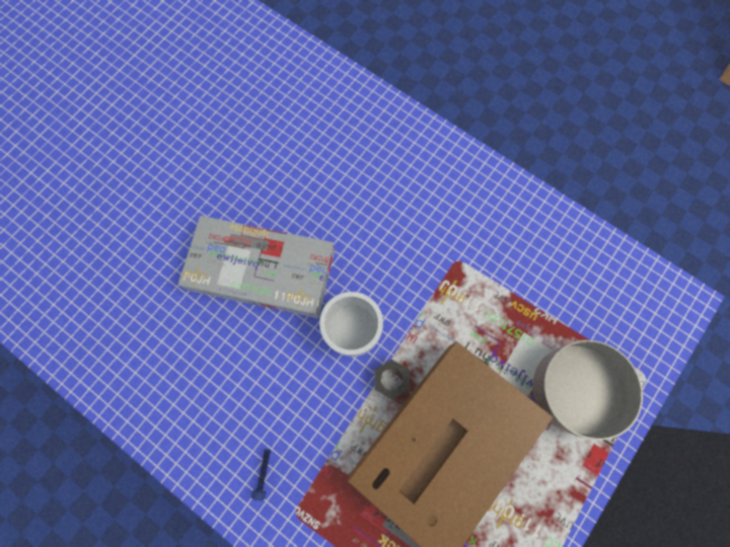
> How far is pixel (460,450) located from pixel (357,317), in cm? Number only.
18.4
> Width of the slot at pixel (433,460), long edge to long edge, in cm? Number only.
2.0
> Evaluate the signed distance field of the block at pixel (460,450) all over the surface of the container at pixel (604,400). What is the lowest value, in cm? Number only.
0.6
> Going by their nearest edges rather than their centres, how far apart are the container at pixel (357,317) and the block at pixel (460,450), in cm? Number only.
6.5
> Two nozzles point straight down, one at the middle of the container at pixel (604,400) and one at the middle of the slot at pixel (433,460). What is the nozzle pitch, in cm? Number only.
18.6
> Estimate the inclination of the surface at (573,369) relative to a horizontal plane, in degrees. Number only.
0
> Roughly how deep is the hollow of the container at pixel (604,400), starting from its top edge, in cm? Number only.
3.7
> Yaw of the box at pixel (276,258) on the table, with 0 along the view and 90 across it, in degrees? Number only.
76
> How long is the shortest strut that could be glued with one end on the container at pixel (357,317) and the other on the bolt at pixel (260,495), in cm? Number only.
12.9
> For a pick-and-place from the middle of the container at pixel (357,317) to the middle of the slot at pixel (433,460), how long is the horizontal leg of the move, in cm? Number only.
16.3
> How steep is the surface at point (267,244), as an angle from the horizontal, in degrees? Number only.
0
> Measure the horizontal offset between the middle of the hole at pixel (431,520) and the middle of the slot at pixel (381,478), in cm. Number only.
6.2
